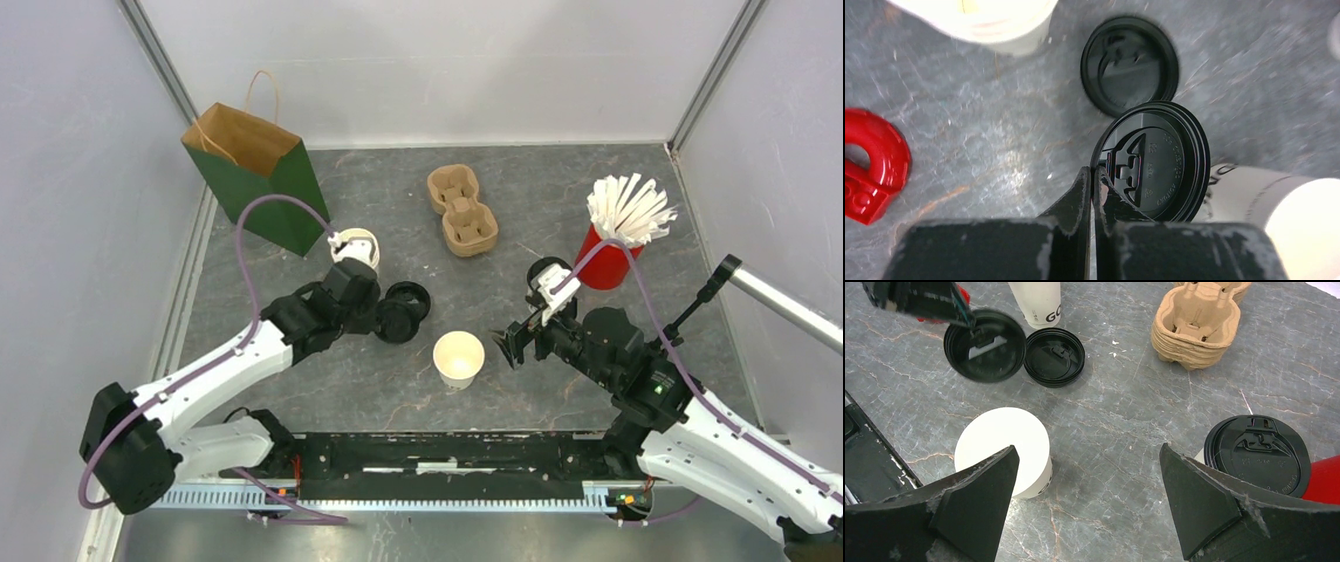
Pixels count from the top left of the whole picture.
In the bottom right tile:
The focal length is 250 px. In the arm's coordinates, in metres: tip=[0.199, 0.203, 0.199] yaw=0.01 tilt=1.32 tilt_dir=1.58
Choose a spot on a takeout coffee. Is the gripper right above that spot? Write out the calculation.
Takeout coffee: pixel (1256, 457)
Spot straight below the gripper: (1092, 499)
Gap right in the image ~ 0.146 m
Gap up in the image ~ 0.018 m
Image right, in the arm's axes = (cos(yaw), sin(yaw)) = (cos(0.01), sin(0.01)) = (1.000, 0.010)
Image up, in the arm's axes = (-sin(yaw), cos(yaw)) = (-0.010, 1.000)
Move = gap right * image right + gap up * image up = 0.146 * (1.000, 0.010) + 0.018 * (-0.010, 1.000) = (0.146, 0.019) m
Goal = tip + move = (0.199, 0.203) + (0.146, 0.019) = (0.345, 0.222) m
Length of the move = sqrt(0.146**2 + 0.019**2) = 0.147 m
Lined up (within 0.02 m)? 0.147 >= 0.02, so no
